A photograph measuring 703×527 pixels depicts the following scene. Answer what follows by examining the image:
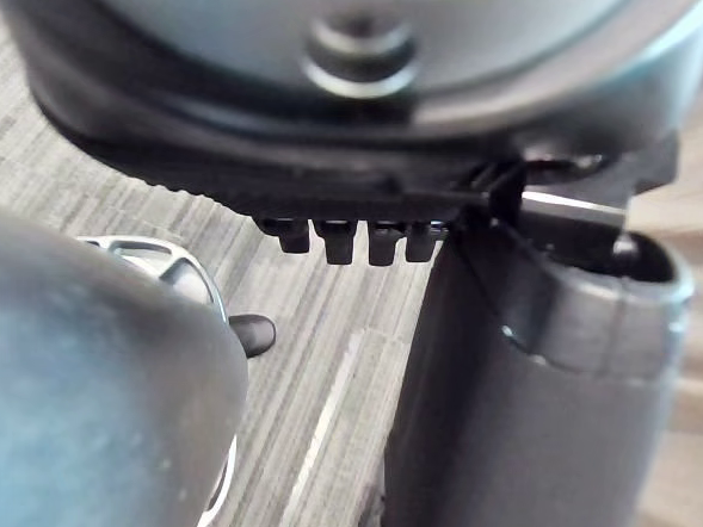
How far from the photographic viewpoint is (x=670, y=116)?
0.049m

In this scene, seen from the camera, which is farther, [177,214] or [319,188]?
[177,214]

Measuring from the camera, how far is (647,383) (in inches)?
1.66

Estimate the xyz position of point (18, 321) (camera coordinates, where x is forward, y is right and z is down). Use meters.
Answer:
(0.078, -0.070, 0.012)

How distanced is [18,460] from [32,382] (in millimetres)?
15

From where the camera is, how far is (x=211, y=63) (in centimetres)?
4.6

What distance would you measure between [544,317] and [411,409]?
0.032m

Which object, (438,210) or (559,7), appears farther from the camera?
(438,210)

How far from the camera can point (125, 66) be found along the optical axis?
1.85 inches

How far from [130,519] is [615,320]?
0.112 m

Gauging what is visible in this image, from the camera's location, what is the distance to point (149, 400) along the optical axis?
101mm

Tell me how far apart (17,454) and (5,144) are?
71.6 cm

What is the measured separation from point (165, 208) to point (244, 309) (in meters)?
0.204

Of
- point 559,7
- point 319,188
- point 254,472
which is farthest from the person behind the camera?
point 254,472

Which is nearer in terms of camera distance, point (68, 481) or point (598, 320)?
point (598, 320)

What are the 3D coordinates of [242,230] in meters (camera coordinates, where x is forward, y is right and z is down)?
(0.614, -0.182, -0.055)

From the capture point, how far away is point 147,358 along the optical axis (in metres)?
0.105

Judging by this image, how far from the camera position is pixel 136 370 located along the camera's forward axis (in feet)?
0.326

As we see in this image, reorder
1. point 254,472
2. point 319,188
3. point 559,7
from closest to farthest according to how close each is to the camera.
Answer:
point 559,7, point 319,188, point 254,472

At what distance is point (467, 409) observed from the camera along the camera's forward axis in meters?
0.051

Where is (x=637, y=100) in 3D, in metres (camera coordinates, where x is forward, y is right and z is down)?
(0.046, 0.038, -0.022)

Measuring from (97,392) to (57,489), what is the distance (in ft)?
0.067

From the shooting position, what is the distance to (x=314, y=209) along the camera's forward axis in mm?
85
